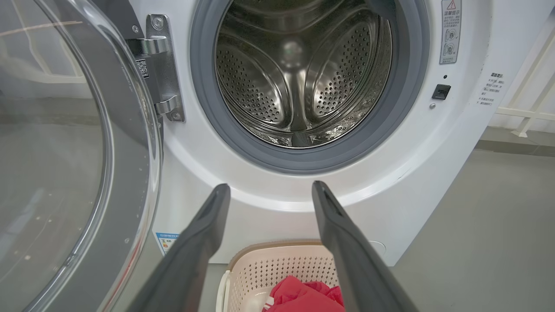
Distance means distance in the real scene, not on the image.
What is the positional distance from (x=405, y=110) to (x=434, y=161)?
0.355 feet

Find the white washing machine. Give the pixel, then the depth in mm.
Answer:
(433, 164), 338 mm

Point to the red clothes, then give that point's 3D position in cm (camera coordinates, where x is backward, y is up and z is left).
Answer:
[304,296], at (-34.3, -24.0, -4.5)

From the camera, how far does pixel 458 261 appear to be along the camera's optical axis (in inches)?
20.57

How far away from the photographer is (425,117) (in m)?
0.307

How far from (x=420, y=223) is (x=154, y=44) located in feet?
1.754

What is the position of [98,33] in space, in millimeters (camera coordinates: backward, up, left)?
(-149, 87, 132)

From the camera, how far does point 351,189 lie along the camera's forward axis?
0.378 meters

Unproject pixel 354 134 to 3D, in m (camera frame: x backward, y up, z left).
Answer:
(-0.356, 0.027, -0.131)

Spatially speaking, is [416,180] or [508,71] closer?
[508,71]

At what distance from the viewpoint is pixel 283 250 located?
0.419 m

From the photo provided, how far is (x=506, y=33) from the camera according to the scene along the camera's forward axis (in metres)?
0.237

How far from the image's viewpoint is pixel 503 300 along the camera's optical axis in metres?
0.437

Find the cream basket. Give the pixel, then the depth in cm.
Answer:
[278,264], 43.2 cm

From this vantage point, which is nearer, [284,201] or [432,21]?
[432,21]

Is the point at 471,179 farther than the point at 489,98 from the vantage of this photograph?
Yes

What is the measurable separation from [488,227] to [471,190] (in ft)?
0.629

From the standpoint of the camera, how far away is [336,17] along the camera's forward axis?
1.588 ft

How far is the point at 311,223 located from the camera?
1.339ft

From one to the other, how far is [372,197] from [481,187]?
2.487ft
